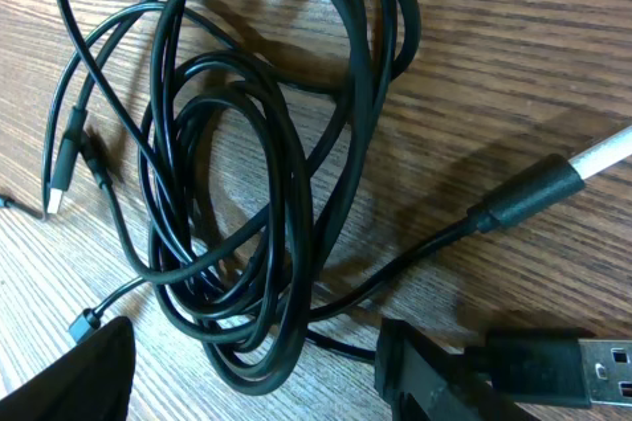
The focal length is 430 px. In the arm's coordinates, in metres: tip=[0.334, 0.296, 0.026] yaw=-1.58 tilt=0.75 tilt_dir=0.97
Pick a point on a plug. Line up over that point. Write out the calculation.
Plug: at (553, 367)
Where the gripper would land: (301, 318)
Offset right in the image ≈ 0.051 m
Offset up in the image ≈ -0.004 m
Image right, in the arm's axes = (cos(yaw), sin(yaw)) = (cos(-1.58), sin(-1.58)) = (-0.009, -1.000)
Image up, in the arm's axes = (-sin(yaw), cos(yaw)) = (1.000, -0.009)
Move = offset right · image right + offset up · image up = 0.051 · (-0.009, -1.000) + (-0.004) · (1.000, -0.009) = (-0.004, -0.051) m
Goal = tip + move = (0.334, 0.296) + (-0.004, -0.051) = (0.330, 0.245) m
Distance to move = √((-0.004)² + (-0.051)²) = 0.051 m
Lined up to begin with (within 0.02 m)? 0.051 ≥ 0.02, so no
